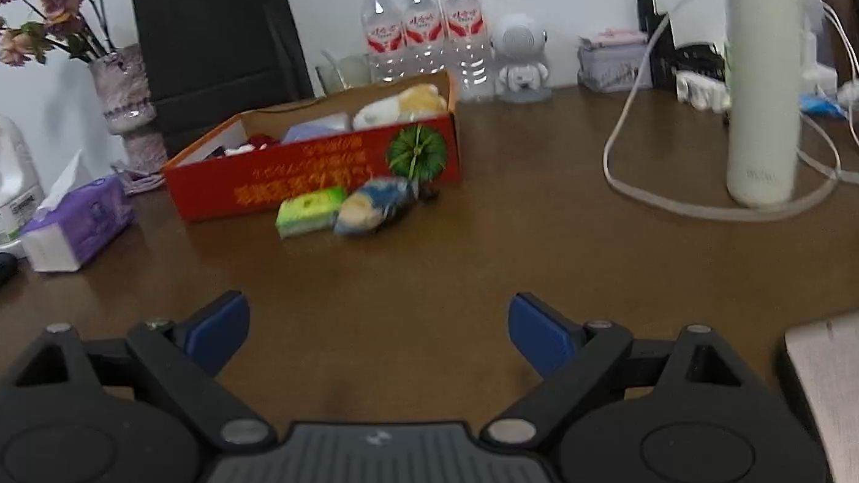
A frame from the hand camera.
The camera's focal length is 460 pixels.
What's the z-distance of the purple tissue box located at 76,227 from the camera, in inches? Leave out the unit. 17.2
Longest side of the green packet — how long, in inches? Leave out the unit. 2.4
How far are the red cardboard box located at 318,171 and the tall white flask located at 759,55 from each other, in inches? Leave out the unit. 15.5
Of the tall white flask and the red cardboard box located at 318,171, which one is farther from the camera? red cardboard box
